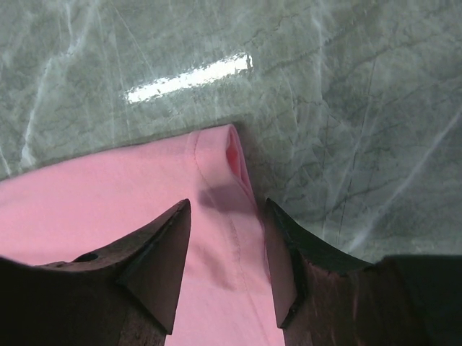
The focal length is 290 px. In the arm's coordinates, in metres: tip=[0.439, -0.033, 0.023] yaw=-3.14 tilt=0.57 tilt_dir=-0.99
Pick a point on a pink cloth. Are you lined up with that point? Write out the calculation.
Pink cloth: at (65, 209)
Where the gripper would land: (226, 206)
Error right in the picture ≈ -0.126 m
Error up in the picture ≈ -0.028 m
Picture right, in the arm's axes = (cos(yaw), sin(yaw)) = (cos(-3.14), sin(-3.14)) = (-1.000, -0.002)
Picture up, in the arm's axes = (-sin(yaw), cos(yaw)) = (0.002, -1.000)
Move = error right × picture right + error up × picture up = -0.126 × (-1.000, -0.002) + (-0.028) × (0.002, -1.000) = (0.126, 0.028) m
New position = tip + move = (0.439, -0.033) + (0.126, 0.028) = (0.565, -0.005) m
Distance to move = √(0.126² + 0.028²) = 0.129 m
Lined up (within 0.02 m)? 0.129 ≥ 0.02, so no
